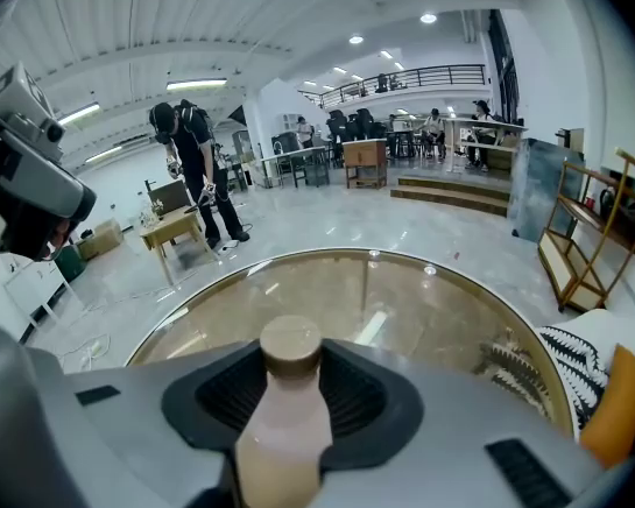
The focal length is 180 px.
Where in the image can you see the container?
(284, 413)

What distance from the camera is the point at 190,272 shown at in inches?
48.50

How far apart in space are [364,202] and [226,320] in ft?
7.018

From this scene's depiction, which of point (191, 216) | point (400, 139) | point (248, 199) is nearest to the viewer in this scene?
point (191, 216)

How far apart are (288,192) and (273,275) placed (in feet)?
10.472

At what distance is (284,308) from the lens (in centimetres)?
36.4

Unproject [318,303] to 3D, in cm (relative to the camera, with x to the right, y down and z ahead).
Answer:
(0.4, 10.8, 37.7)

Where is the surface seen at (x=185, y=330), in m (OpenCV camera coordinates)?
(-0.242, 0.145, 0.260)

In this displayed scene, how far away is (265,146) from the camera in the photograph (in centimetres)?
393.9

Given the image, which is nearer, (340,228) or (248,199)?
(340,228)

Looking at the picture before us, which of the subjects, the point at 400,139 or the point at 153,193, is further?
the point at 400,139

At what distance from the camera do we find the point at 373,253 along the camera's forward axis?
36.1 centimetres

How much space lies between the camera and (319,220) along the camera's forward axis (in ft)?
5.829

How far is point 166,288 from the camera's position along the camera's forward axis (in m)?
1.064

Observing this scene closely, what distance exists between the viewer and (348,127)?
3.067 m

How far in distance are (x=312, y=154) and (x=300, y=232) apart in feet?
7.641

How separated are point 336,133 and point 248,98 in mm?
2650

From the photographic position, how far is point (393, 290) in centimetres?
34.1
